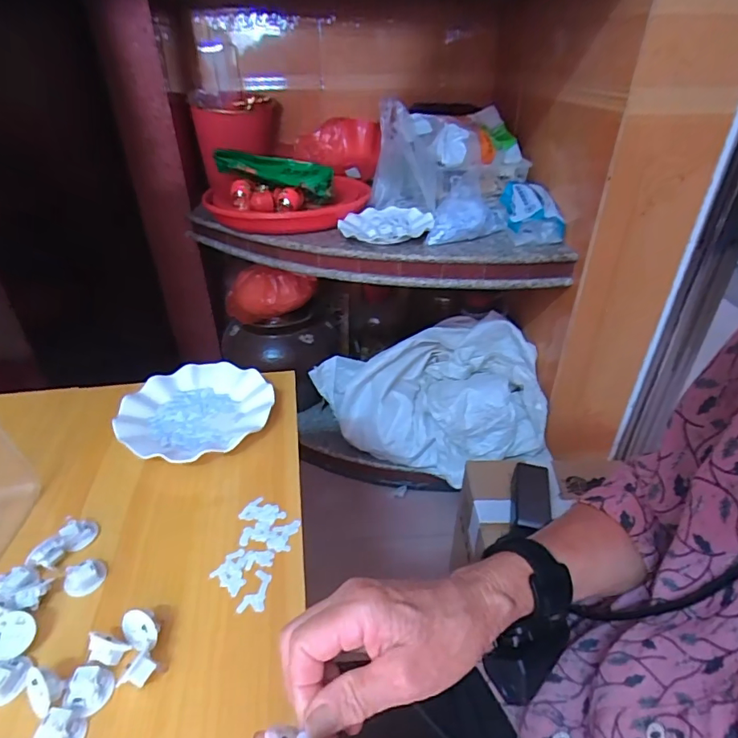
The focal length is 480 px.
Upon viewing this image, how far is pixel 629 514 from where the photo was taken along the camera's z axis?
35.9 cm

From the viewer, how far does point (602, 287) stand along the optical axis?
2.896 feet

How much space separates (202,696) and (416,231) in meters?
0.785

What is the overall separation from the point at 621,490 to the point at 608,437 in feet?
2.536

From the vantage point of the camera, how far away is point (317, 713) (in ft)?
0.848

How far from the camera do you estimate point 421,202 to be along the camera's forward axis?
3.237ft

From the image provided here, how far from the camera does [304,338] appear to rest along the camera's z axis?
3.941 ft

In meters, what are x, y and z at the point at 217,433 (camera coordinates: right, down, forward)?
(-0.185, 0.079, 0.586)

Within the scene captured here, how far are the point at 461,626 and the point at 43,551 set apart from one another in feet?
1.233

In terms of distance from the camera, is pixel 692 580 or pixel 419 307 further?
pixel 419 307

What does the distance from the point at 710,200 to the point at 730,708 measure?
790 mm

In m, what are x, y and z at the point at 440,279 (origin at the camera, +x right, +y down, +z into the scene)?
(0.130, -0.164, 0.879)

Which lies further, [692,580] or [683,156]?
[683,156]

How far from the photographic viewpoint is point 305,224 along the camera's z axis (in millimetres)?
953

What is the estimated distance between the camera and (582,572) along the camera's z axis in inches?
13.16

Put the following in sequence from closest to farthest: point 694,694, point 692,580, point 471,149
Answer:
point 694,694 < point 692,580 < point 471,149

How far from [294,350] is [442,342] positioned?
0.361 metres

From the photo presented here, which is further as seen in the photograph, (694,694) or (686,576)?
(686,576)

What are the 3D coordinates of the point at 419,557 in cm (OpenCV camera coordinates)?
(11.0, 41.4, 105.6)

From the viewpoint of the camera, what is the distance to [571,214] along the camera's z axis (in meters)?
1.012

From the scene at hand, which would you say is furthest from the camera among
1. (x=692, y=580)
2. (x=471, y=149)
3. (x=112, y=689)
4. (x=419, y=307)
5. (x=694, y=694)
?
(x=419, y=307)

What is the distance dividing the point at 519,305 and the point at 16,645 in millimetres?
1141

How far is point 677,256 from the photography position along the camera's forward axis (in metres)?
0.875
